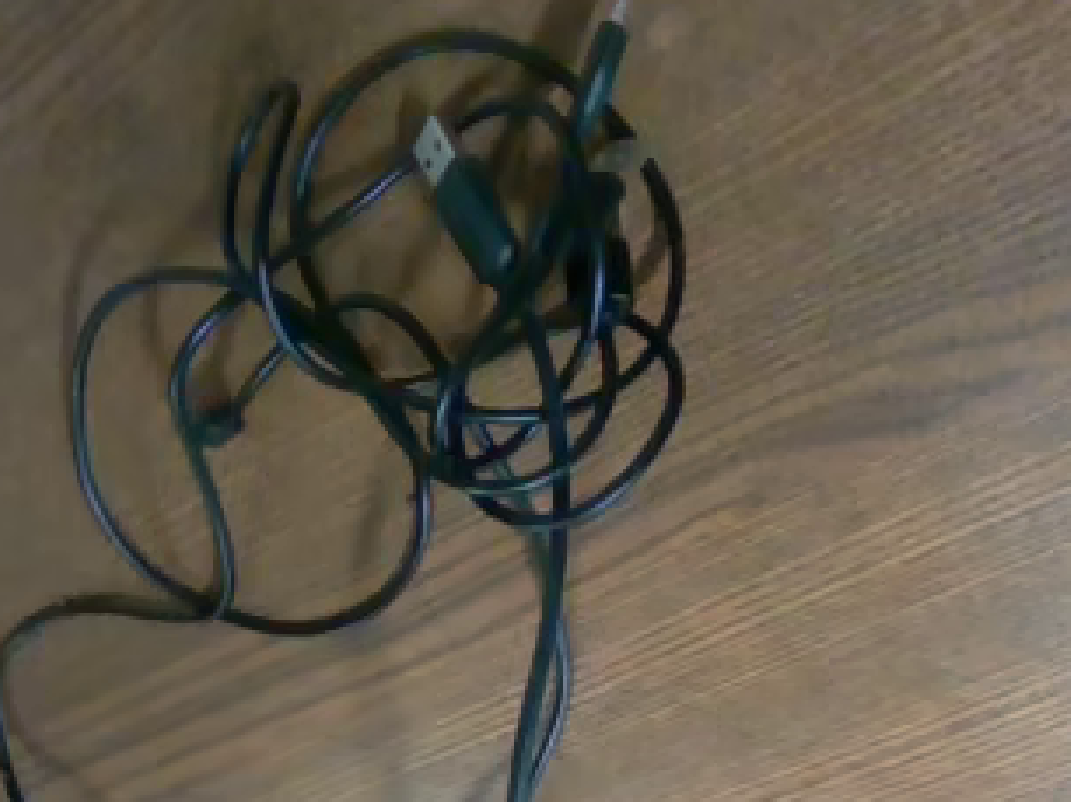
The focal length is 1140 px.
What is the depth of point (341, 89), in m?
0.273
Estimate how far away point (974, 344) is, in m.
0.256
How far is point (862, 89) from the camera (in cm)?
24.7
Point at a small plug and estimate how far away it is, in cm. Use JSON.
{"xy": [470, 208], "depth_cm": 26.8}
